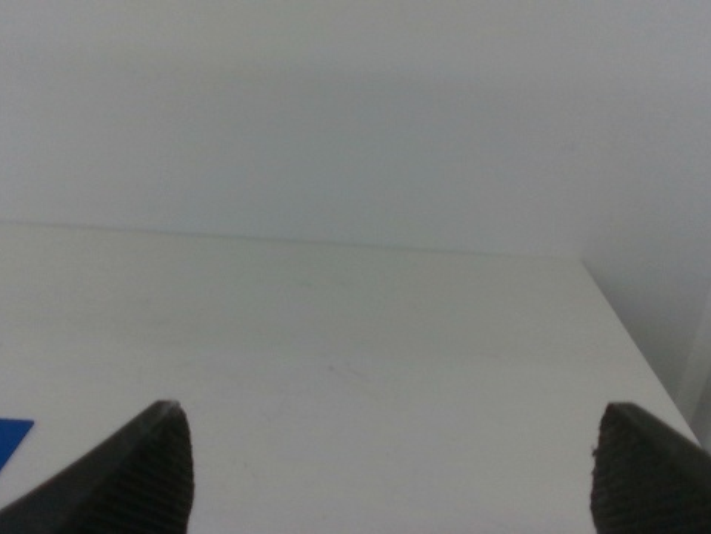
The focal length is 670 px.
> Is point (414,275) more remote from the camera than point (519,429)?
Yes.
> Is point (480,490) more remote from the camera than point (37,334)?
No.
> Is point (9,100) more remote from the camera than point (393,513)?
Yes.
> I want to know how far point (0,358) is from the camera. Measure in centimetres.
44.4 cm.
